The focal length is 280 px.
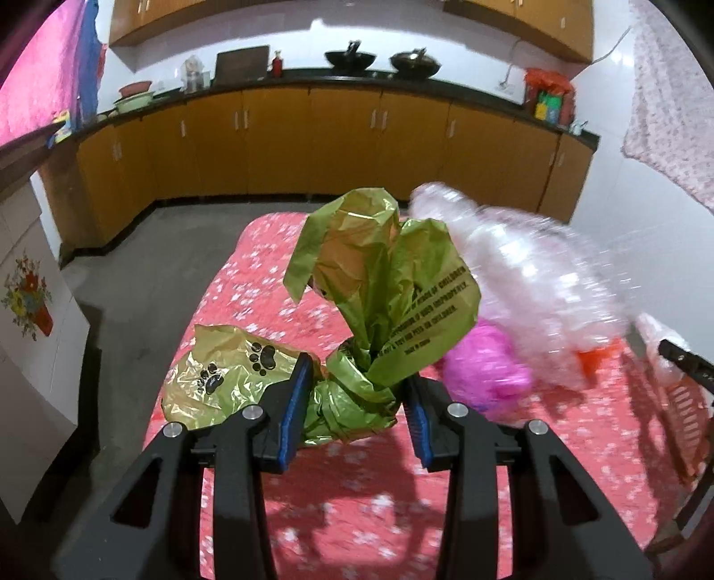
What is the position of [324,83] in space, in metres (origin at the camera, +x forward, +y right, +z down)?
(1.114, -0.162, -1.056)

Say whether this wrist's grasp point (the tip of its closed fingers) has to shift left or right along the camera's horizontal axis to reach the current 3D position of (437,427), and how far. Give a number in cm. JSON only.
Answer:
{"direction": "right", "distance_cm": 2.3}

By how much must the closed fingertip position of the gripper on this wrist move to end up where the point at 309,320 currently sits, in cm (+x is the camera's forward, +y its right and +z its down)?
(12.2, -4.4, -0.6)

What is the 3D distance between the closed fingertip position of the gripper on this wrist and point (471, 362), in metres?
0.07

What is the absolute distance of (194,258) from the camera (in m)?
1.13

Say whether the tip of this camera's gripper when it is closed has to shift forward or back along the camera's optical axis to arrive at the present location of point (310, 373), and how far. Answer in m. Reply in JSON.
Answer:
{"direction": "back", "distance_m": 0.028}

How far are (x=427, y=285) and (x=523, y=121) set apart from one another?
1.76 meters

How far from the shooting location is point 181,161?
4.351ft

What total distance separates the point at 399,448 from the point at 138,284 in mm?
1313

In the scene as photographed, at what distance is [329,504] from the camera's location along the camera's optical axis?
0.437 ft

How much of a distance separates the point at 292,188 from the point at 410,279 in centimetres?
160.2

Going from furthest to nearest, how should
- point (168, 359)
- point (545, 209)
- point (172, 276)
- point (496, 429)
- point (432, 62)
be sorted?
point (545, 209) > point (432, 62) > point (172, 276) > point (168, 359) > point (496, 429)

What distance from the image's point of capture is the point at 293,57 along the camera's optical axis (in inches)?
53.37

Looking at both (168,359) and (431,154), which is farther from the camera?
(431,154)

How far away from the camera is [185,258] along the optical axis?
1.13 metres

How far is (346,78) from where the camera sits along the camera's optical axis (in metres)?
1.10

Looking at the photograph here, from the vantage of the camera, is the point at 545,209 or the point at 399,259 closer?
the point at 399,259

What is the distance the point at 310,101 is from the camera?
1179 mm

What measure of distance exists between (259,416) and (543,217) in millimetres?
2101

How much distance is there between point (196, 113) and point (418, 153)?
131.0 cm

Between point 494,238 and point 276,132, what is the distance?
147.6 centimetres

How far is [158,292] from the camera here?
3.127 feet

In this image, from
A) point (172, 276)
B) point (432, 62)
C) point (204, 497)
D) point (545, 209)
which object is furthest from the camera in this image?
point (545, 209)

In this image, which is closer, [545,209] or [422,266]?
[422,266]

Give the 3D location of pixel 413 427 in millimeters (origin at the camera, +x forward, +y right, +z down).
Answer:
(81, 19, 45)

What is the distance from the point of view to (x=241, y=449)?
0.06 meters

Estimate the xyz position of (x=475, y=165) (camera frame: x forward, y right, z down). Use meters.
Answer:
(1.391, 0.703, -0.729)
